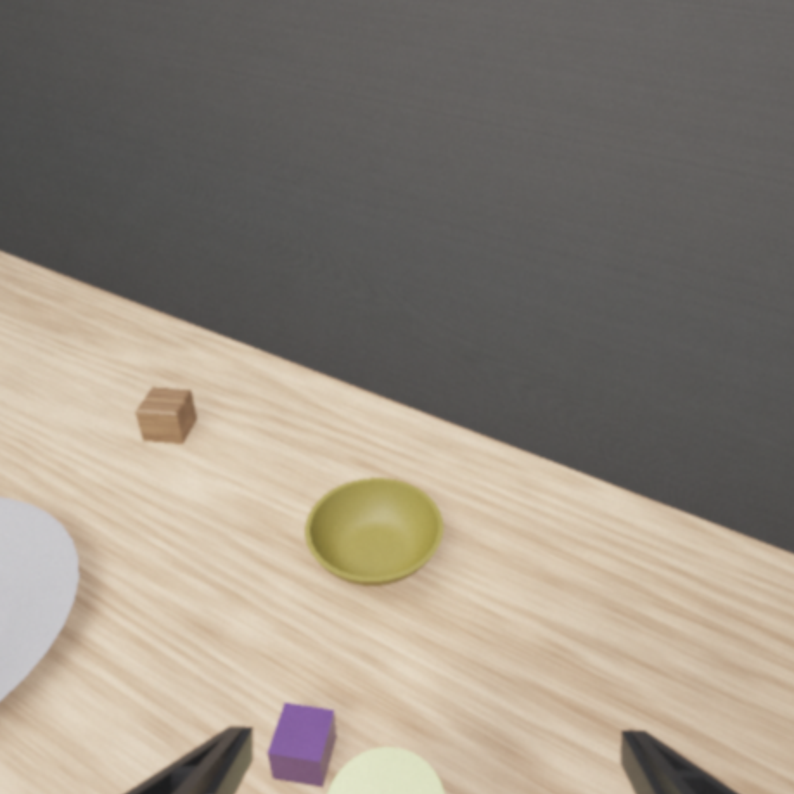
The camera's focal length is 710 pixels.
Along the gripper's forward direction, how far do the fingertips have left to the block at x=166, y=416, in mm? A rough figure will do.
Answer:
355
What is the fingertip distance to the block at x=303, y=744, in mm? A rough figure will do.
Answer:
216
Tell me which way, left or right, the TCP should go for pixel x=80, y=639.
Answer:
left
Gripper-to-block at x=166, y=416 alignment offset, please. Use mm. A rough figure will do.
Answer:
182 left, then 46 up
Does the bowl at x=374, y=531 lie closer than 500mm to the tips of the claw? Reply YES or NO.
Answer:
YES
